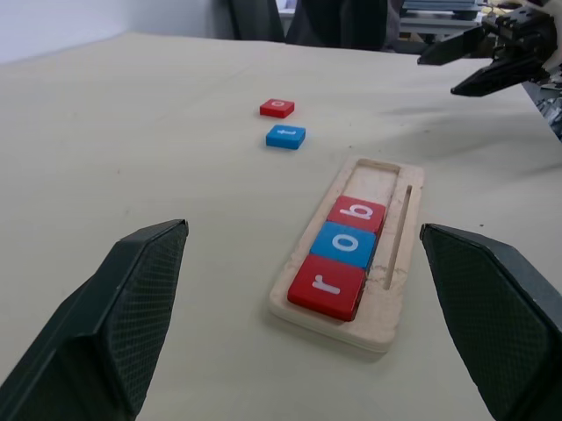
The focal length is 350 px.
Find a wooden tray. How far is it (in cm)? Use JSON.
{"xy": [389, 184], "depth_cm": 25.9}
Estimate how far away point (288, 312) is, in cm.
16.0
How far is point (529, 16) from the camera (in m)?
0.285
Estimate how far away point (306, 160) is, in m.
0.294
